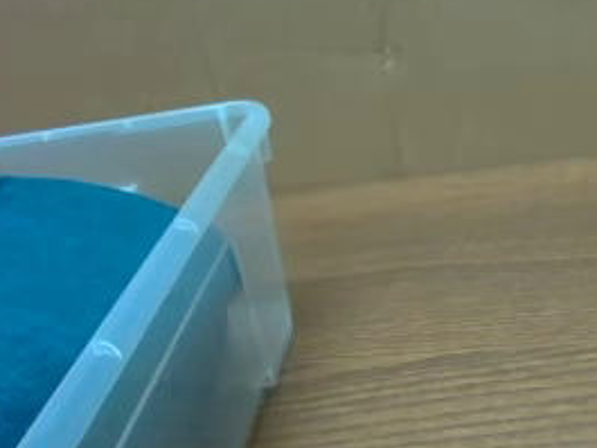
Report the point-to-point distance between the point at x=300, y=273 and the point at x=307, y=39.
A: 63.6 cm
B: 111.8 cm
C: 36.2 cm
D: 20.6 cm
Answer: D
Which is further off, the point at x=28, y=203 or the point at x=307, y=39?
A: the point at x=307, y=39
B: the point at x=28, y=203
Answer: A
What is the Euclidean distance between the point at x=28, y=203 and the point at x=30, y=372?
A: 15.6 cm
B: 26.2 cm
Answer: A
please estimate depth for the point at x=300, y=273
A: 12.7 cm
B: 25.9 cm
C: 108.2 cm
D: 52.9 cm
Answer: D
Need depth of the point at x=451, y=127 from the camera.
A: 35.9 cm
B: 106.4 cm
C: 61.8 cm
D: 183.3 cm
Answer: C
